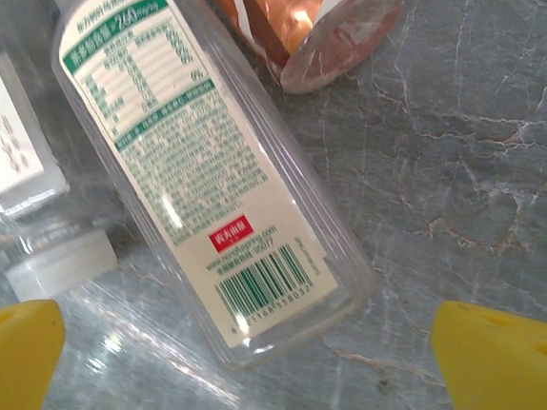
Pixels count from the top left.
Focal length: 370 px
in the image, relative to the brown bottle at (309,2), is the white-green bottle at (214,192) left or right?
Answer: Left.
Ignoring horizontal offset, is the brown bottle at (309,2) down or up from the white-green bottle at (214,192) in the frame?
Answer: Up.
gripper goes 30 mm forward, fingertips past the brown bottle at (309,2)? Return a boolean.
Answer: False
